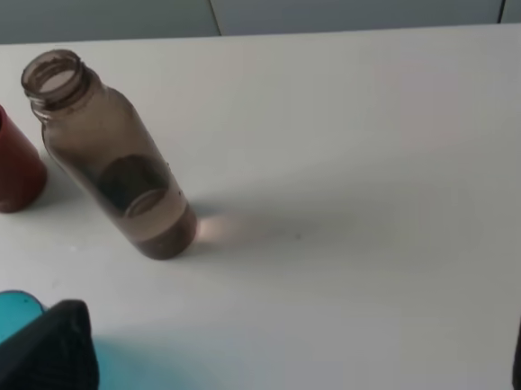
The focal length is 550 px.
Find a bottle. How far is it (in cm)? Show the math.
Pixel: (109, 156)
Opposite edges: (77, 183), (142, 123)
Size in the image = √((142 - 77)² + (183 - 123)²) = 88 px
True size ≈ 6.4 cm
Depth = focal length × true size / size in the image = 550 × 6.4 / 88 = 40.0 cm
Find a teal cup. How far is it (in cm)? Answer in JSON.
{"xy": [18, 306], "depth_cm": 41.0}
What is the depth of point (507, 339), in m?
0.428
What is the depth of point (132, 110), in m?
0.386
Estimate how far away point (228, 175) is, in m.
0.546
